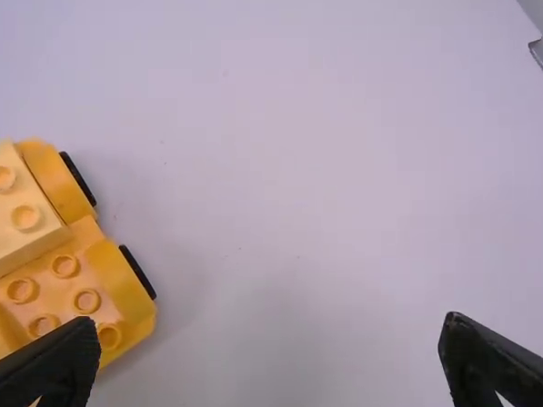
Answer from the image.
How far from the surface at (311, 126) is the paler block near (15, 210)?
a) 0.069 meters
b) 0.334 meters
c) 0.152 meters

c

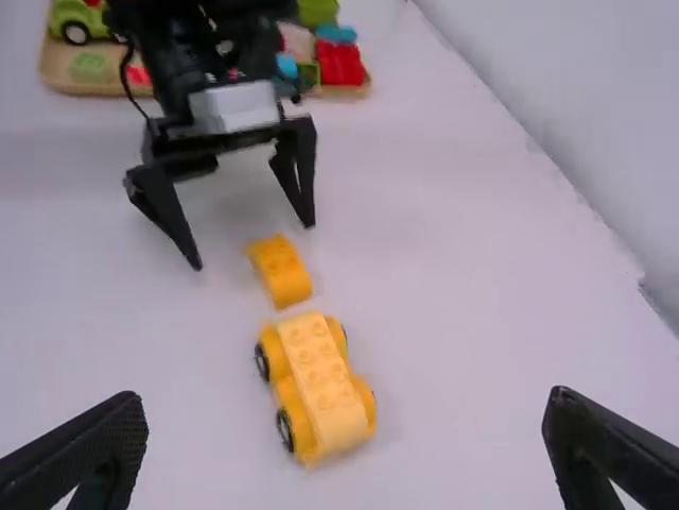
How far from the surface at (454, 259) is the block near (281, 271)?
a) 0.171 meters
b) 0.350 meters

a

